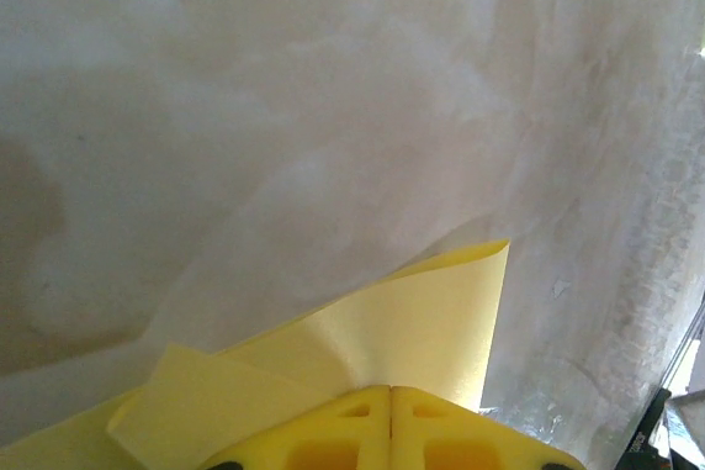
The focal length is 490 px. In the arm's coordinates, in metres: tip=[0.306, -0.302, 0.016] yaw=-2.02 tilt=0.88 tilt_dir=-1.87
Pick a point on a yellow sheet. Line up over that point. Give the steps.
Yellow sheet: at (417, 329)
Going straight down, the gripper lands at: (378, 405)
Gap right in the image ~ 0.010 m
Gap up in the image ~ 0.013 m
Image right, in the arm's axes = (cos(yaw), sin(yaw)) = (cos(-2.02), sin(-2.02)) = (-0.434, -0.901)
Image up, in the arm's axes = (-sin(yaw), cos(yaw)) = (0.901, -0.434)
Move = gap right * image right + gap up * image up = 0.010 * (-0.434, -0.901) + 0.013 * (0.901, -0.434) = (0.007, -0.015) m
New position = tip + move = (0.306, -0.302) + (0.007, -0.015) = (0.313, -0.317) m
Distance to move = sqrt(0.007**2 + (-0.015)**2) = 0.017 m
Lined up before the move (within 0.02 m)? 0.017 < 0.02, so yes
